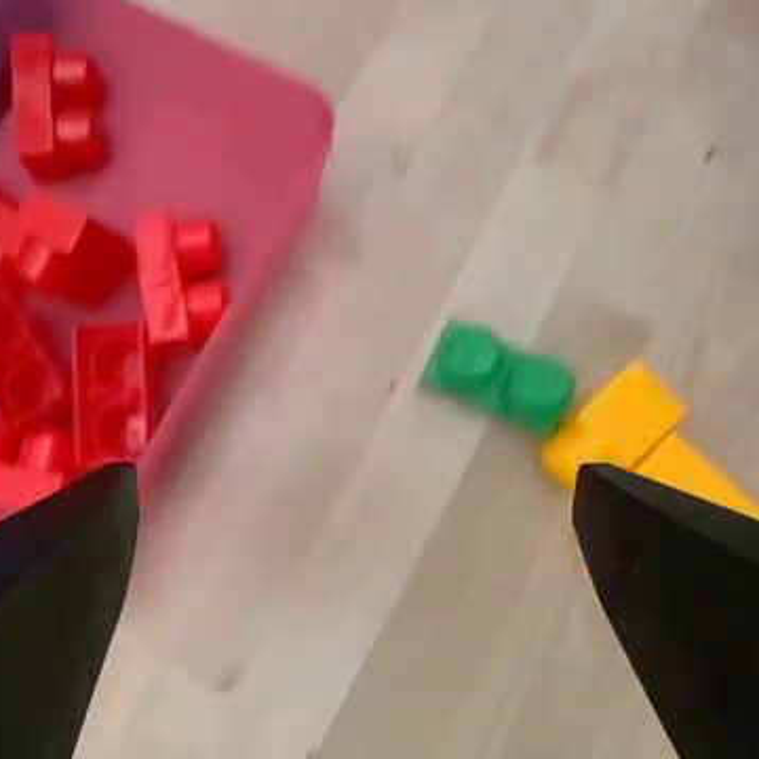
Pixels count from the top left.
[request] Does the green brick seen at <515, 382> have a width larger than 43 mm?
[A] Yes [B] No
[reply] [B]
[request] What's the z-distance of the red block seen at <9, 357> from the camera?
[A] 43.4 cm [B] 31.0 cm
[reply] [B]
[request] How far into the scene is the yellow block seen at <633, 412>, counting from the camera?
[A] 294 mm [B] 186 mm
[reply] [A]
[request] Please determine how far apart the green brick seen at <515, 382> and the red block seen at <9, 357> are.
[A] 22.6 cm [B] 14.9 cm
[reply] [A]
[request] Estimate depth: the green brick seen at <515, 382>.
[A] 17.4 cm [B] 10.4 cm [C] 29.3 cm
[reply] [C]
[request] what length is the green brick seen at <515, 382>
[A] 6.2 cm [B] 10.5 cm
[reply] [A]
